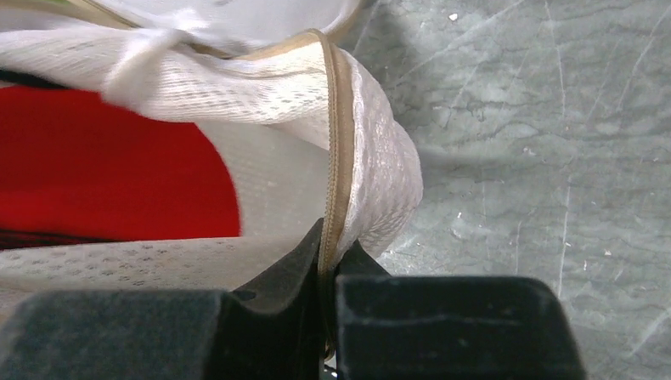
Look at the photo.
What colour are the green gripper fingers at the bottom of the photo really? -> Black
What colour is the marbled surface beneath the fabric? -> Grey
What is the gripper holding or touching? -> White mesh fabric with tan trim
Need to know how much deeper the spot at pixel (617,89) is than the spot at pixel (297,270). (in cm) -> Approx. 8.3 centimetres.
